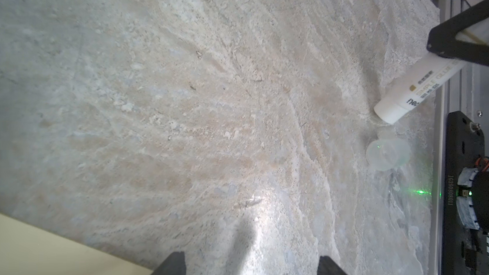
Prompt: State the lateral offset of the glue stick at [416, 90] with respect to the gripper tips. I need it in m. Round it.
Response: 0.14 right

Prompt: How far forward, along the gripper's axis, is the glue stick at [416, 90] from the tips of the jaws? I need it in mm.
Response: 106

